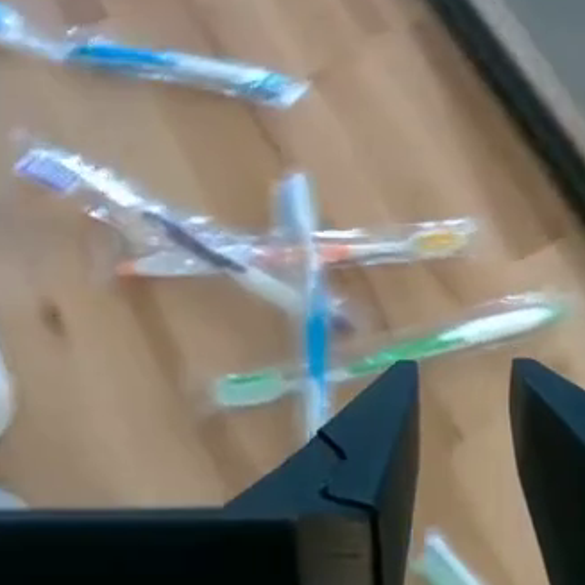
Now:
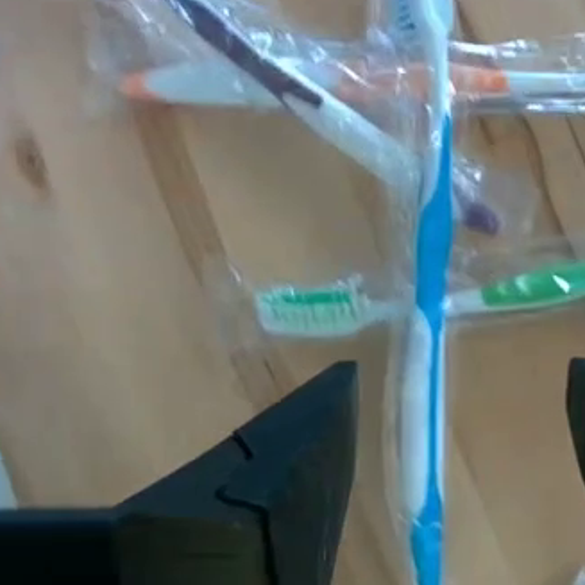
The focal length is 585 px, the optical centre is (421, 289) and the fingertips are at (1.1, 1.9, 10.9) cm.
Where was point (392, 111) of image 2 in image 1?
[285, 271]
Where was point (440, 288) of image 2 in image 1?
[323, 368]
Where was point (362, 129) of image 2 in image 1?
[271, 283]
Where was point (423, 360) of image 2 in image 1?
[317, 409]
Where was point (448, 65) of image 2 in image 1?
[315, 245]
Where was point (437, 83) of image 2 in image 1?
[309, 254]
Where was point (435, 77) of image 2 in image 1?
[308, 251]
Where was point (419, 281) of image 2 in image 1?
[311, 365]
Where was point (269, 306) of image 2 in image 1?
[224, 386]
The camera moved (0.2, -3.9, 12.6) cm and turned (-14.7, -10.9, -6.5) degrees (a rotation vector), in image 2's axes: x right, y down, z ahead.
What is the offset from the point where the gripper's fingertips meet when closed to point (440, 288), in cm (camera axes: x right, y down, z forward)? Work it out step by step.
Match in image 1: (323, 368)
Lens distortion: small
Without the rotation = (323, 368) rotated by (14.7, 10.9, 6.5) degrees = (436, 212)
Shift in y = 212 - 288 = -76 px
Pixels from centre = 212 - 289 = -77 px
Depth = (focal length * move down - pixels from centre * move ahead) / shift = (585 * (-3.9) - (-77) * 12.6) / (-76) = (-2281.5 - (-970.2)) / (-76) = -1311.3 / (-76) = 17.3 cm
Right of the camera = (x - centre x) * depth / focal length = (440 - 421) * 17.3 / 585 = 0.6 cm
Down from the camera = (y - centre y) * depth / focal length = (288 - 289) * 17.3 / 585 = 0.0 cm
From the fingertips = (right, down, depth) - fingertips = (0.6, 0.0, 17.3) - (1.1, 1.9, 10.9) = (-0.5, -1.9, 6.4) cm
Would the fingertips close on that exact spot? no
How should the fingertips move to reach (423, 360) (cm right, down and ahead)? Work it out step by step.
Match in image 1: (317, 409)
Lens distortion: small
Without the rotation = (317, 409) rotated by (14.7, 10.9, 6.5) degrees = (426, 251)
Shift in y = 251 - 360 = -109 px
Pixels from centre = 251 - 289 = -38 px
Depth = (focal length * move down - pixels from centre * move ahead) / shift = (585 * (-3.9) - (-38) * 12.6) / (-109) = (-2281.5 - (-478.8)) / (-109) = -1802.7 / (-109) = 16.5 cm
Right of the camera = (x - centre x) * depth / focal length = (423 - 421) * 16.5 / 585 = 0.1 cm
Down from the camera = (y - centre y) * depth / focal length = (360 - 289) * 16.5 / 585 = 2.0 cm
From the fingertips = (right, down, depth) - fingertips = (0.1, 2.0, 16.5) - (1.1, 1.9, 10.9) = (-1.0, 0.1, 5.6) cm
Would the fingertips close on that exact spot? no
